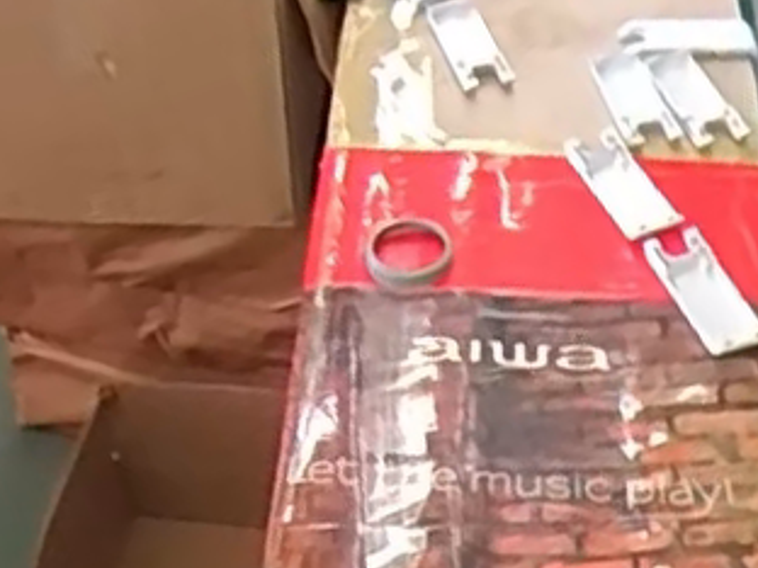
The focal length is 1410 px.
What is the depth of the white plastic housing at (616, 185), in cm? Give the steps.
Endpoints: (573, 140), (651, 237)
Actual span ≈ 8.7 cm
Apparent span = sqrt((651 - 573)^2 + (237 - 140)^2) = 124 px
Distance = focal length * actual span / apparent span = 1410 * 8.7 / 124 = 98.9 cm
